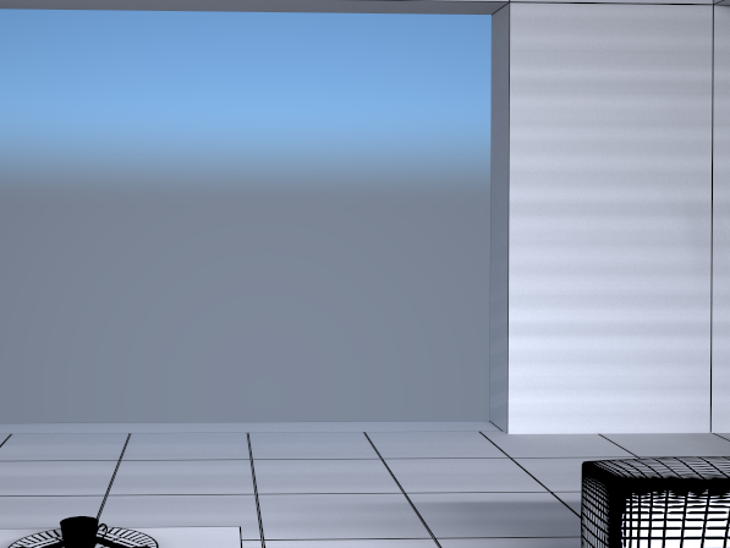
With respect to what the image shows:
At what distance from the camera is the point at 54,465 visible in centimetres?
478

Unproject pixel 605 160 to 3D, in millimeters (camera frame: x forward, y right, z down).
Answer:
(5677, 1235, -588)

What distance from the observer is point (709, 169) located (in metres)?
5.76

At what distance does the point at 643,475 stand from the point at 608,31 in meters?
3.57

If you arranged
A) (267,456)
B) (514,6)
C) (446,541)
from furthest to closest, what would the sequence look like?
(514,6) > (267,456) > (446,541)

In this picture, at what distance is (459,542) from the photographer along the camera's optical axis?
384cm

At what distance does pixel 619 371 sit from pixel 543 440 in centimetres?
57

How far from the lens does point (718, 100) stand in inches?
226

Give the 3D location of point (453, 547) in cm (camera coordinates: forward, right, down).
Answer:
(379, 29, 93)

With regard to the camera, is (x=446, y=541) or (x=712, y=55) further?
(x=712, y=55)

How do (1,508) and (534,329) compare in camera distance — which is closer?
(1,508)

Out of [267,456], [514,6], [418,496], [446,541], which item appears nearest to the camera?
[446,541]

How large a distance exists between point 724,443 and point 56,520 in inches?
132

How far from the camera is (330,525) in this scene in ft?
13.1

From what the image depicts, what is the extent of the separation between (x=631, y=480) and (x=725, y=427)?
11.7 ft

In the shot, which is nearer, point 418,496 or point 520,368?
point 418,496

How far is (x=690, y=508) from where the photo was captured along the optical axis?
253cm

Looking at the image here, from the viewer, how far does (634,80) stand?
5674 millimetres

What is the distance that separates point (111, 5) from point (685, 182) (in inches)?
123

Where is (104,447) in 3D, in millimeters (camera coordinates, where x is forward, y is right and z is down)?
(5170, -1259, 837)

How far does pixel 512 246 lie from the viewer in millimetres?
5639

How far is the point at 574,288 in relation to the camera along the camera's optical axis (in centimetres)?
570

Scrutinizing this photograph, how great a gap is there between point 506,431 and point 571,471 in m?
0.81
